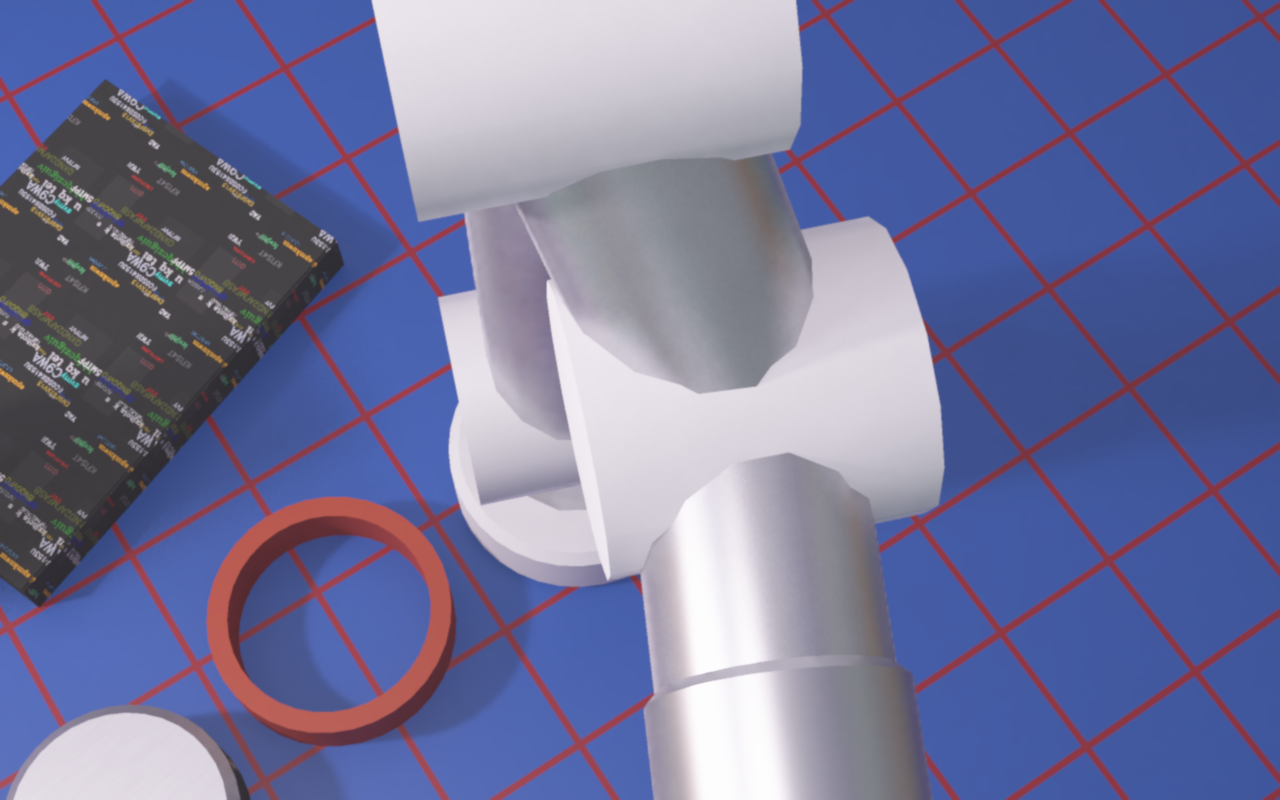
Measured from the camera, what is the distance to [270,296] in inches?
30.53

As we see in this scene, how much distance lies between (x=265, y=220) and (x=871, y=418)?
411 millimetres

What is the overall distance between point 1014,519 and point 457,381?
248 mm

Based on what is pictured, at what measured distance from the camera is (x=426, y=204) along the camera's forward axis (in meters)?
0.395

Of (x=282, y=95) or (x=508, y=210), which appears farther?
(x=282, y=95)

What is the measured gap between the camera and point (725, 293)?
0.422m

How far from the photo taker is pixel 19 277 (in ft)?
2.552

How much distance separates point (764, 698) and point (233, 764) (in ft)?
1.146

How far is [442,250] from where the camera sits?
80.9 cm

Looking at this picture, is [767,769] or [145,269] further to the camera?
[145,269]

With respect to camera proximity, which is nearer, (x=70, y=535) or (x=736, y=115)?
(x=736, y=115)

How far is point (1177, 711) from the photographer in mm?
738

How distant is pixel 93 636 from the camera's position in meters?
0.746

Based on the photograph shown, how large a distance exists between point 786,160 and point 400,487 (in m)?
0.216

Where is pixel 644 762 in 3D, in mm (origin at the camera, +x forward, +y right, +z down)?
(729, 2, 136)

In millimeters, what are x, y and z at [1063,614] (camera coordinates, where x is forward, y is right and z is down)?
(752, 164, 83)

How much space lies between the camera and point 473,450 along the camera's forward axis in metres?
0.648
